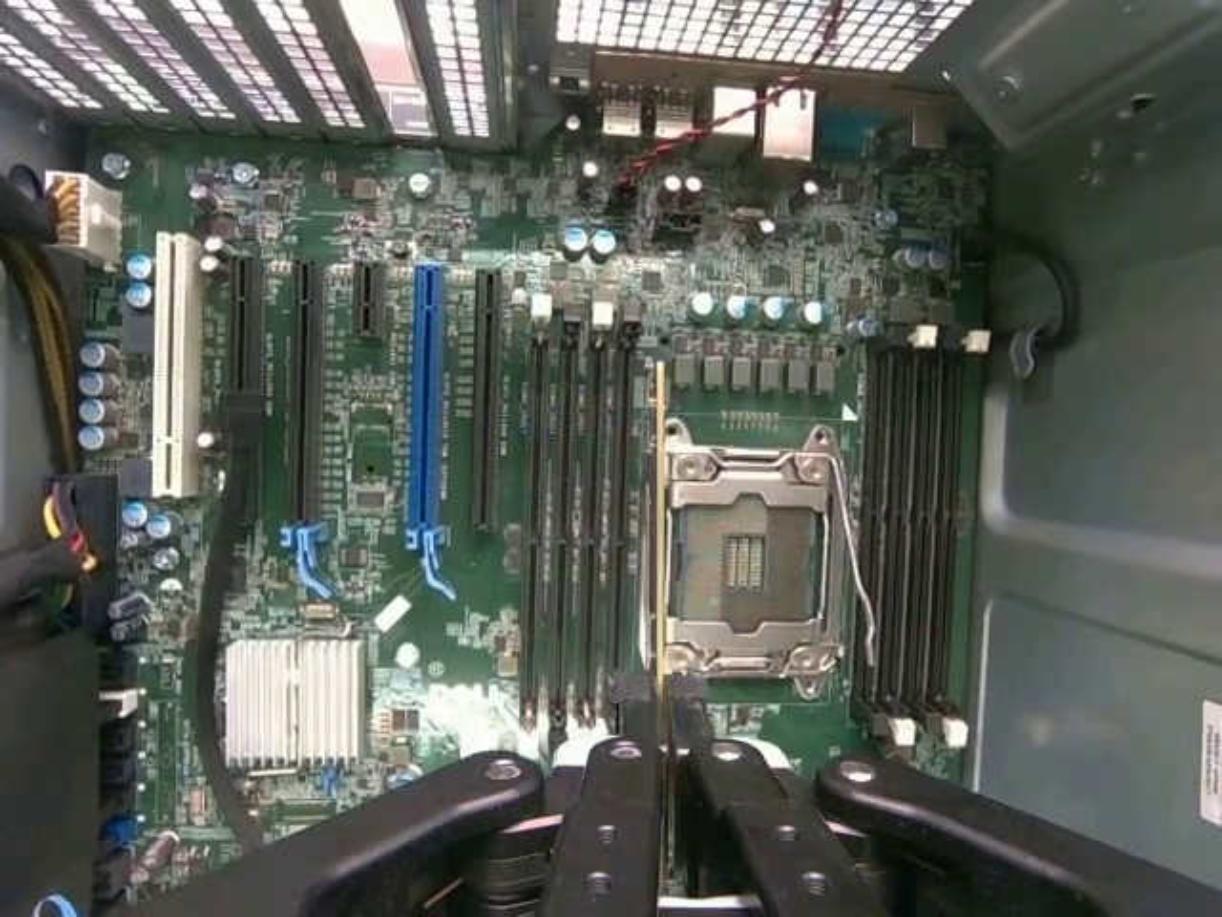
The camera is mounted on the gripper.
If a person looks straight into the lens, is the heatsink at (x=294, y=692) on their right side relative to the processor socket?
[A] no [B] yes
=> [B]
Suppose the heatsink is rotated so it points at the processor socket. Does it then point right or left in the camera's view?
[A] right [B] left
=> [A]
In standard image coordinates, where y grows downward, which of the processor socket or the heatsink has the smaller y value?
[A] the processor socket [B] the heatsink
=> [A]
